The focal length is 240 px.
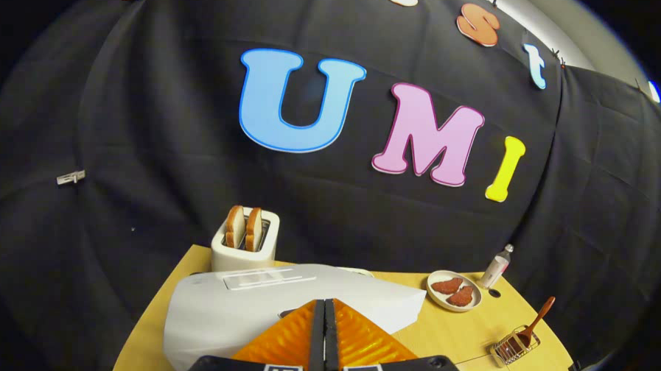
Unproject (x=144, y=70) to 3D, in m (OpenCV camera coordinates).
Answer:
(-0.508, -0.380, 0.423)

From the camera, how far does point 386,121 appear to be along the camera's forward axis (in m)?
0.62

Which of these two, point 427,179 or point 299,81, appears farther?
point 427,179

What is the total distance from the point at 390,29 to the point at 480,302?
0.96 meters

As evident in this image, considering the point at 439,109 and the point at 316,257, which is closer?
the point at 439,109

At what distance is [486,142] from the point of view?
2.249ft

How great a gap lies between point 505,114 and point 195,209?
44.37 inches

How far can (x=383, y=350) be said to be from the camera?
0.08 m

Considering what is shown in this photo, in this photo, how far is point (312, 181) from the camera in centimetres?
64.0

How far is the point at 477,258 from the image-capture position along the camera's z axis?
0.86 metres

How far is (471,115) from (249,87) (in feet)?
2.22

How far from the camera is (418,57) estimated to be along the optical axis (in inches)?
22.34

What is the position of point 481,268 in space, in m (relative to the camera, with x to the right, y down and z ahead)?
(0.737, 0.438, 0.900)

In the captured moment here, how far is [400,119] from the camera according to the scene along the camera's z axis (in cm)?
62.3

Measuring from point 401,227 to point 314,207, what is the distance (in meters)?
0.30

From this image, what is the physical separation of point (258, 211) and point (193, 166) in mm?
276

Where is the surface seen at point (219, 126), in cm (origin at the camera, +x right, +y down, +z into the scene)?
(-28.6, -18.0, 55.0)

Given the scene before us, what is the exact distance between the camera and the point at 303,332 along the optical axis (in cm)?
9.3

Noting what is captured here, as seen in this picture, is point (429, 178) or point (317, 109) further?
point (429, 178)

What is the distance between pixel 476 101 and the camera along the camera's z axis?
0.63m

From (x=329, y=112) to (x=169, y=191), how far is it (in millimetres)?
522
